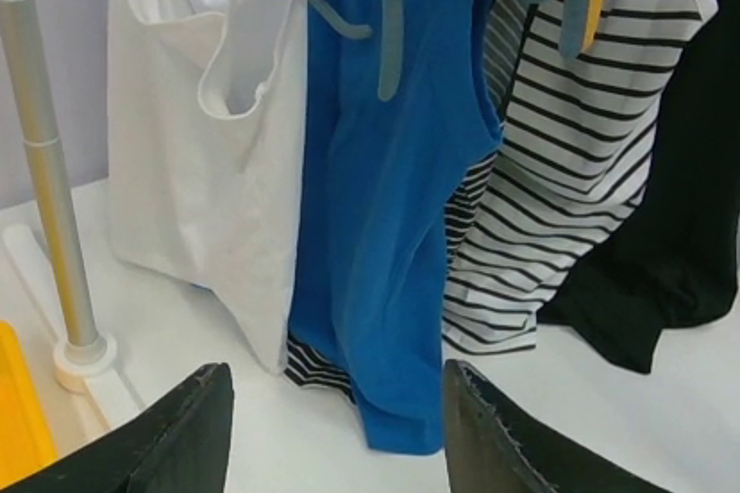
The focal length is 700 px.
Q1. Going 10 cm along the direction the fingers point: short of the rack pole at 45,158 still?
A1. yes

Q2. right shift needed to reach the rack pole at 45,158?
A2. no

